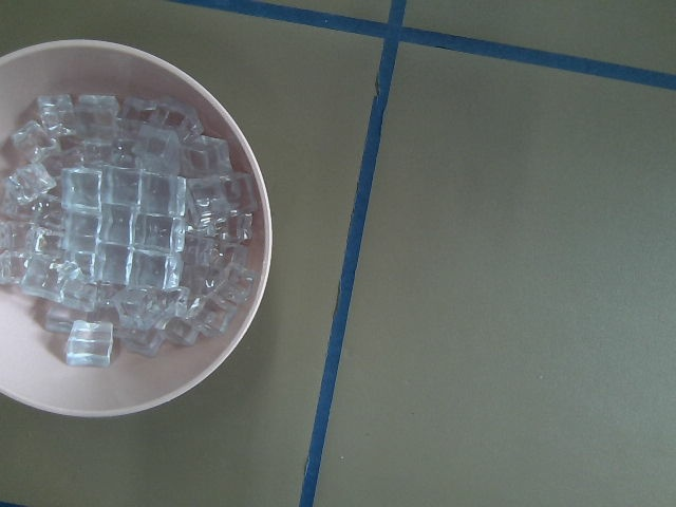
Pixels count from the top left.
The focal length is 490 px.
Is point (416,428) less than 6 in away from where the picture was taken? No
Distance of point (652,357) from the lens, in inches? Approximately 13.9 in
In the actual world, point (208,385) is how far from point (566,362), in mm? Approximately 263 mm
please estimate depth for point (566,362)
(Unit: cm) Approximately 35.5 cm
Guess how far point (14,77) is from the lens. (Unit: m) Approximately 0.266 m
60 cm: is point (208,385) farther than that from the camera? No
